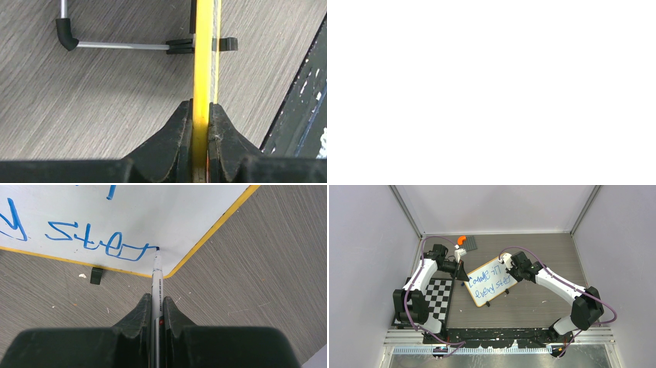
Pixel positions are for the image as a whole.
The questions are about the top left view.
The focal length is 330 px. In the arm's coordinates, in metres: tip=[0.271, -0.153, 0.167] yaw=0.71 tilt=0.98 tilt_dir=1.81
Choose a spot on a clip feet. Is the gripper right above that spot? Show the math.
Clip feet: at (224, 44)
Where the gripper would land: (99, 85)
Offset right in the picture ≈ 0.118 m
Offset up in the picture ≈ 0.037 m
Picture right, in the arm's axes = (cos(yaw), sin(yaw)) = (cos(0.71), sin(0.71)) = (0.758, 0.652)
Picture up, in the arm's axes = (-sin(yaw), cos(yaw)) = (-0.652, 0.758)
Move = offset right × picture right + offset up × picture up = 0.118 × (0.758, 0.652) + 0.037 × (-0.652, 0.758) = (0.065, 0.105) m
Goal = tip + move = (0.271, -0.153) + (0.065, 0.105) = (0.336, -0.048) m
Distance to move = √(0.065² + 0.105²) = 0.123 m
Lined up (within 0.02 m)? 0.123 ≥ 0.02, so no
